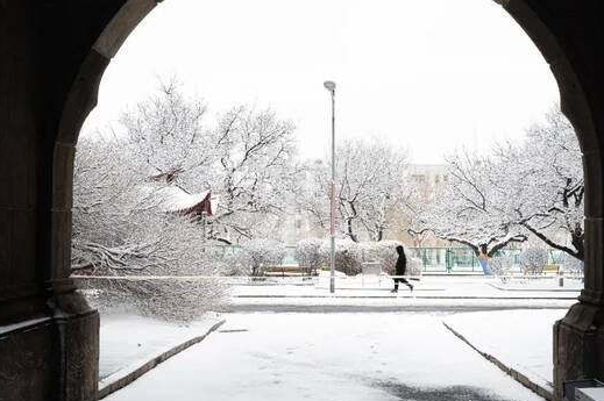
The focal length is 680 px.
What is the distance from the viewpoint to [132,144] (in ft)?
125

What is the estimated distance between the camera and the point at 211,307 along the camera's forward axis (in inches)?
650

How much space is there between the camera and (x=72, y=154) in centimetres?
764

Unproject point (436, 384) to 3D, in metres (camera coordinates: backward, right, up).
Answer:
(-9.04, 1.79, -2.44)

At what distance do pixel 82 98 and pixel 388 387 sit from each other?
5140mm

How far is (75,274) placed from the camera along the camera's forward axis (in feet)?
48.5

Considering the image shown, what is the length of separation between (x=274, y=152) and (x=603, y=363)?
37.9 metres

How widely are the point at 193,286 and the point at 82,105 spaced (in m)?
8.34

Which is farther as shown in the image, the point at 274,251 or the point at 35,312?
the point at 274,251

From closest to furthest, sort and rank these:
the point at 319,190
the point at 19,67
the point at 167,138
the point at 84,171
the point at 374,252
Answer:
the point at 19,67
the point at 84,171
the point at 374,252
the point at 167,138
the point at 319,190

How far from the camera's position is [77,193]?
47.6 feet

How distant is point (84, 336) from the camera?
7.31 m

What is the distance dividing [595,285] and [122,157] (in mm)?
13729

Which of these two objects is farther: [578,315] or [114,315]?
[114,315]

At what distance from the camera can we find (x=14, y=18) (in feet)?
21.6

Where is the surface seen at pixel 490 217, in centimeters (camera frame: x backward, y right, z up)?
(-3550, 987, -91)

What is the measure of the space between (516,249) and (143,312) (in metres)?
37.3

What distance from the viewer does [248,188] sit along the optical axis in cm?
4124

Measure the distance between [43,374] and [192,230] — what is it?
32.8 ft

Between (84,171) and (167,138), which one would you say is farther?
(167,138)

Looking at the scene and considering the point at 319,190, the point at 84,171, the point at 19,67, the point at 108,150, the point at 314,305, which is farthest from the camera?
the point at 319,190

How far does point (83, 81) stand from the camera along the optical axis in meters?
7.39

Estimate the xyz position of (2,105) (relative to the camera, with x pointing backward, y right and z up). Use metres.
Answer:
(-6.32, -2.73, 0.87)
